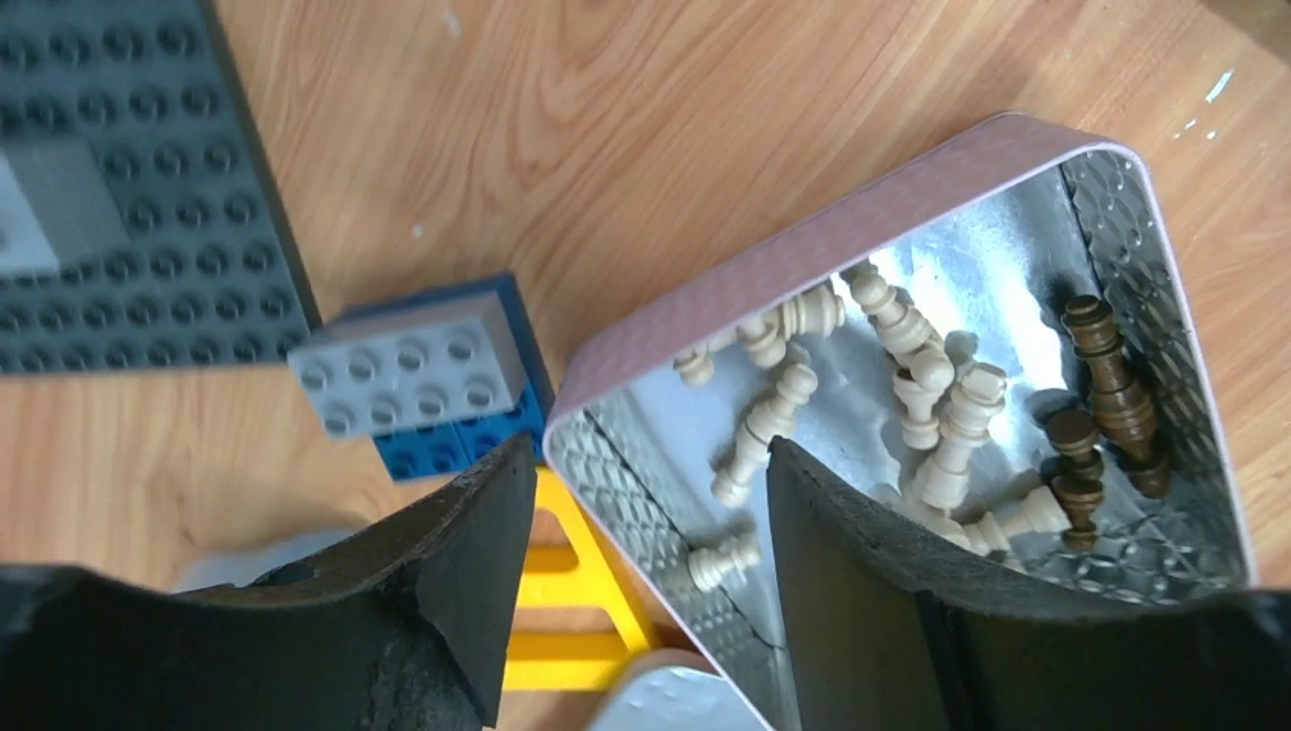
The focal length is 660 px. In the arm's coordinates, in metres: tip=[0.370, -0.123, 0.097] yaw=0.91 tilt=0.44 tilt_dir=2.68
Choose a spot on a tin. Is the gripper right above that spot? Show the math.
Tin: pixel (1023, 312)
Spot straight below the gripper: (663, 379)
Error right in the image ≈ 0.116 m
Error up in the image ≈ 0.006 m
Image right, in the arm's axes = (cos(yaw), sin(yaw)) = (cos(0.91), sin(0.91)) = (0.614, 0.790)
Image up, in the arm's axes = (-sin(yaw), cos(yaw)) = (-0.790, 0.614)
Move = error right * image right + error up * image up = 0.116 * (0.614, 0.790) + 0.006 * (-0.790, 0.614) = (0.066, 0.095) m
Goal = tip + move = (0.370, -0.123) + (0.066, 0.095) = (0.436, -0.028) m
Distance to move = sqrt(0.066^2 + 0.095^2) = 0.116 m
Lined up (within 0.02 m)? 0.116 >= 0.02, so no
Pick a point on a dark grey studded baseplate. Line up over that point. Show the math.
Dark grey studded baseplate: pixel (122, 198)
Spot straight below the gripper: (663, 379)
Error right in the image ≈ -0.176 m
Error up in the image ≈ 0.037 m
Image right, in the arm's axes = (cos(yaw), sin(yaw)) = (cos(0.91), sin(0.91)) = (0.614, 0.790)
Image up, in the arm's axes = (-sin(yaw), cos(yaw)) = (-0.790, 0.614)
Move = error right * image right + error up * image up = -0.176 * (0.614, 0.790) + 0.037 * (-0.790, 0.614) = (-0.137, -0.116) m
Goal = tip + move = (0.370, -0.123) + (-0.137, -0.116) = (0.233, -0.239) m
Distance to move = sqrt((-0.137)^2 + (-0.116)^2) = 0.180 m
Lined up to begin with (within 0.02 m)? 0.180 >= 0.02, so no
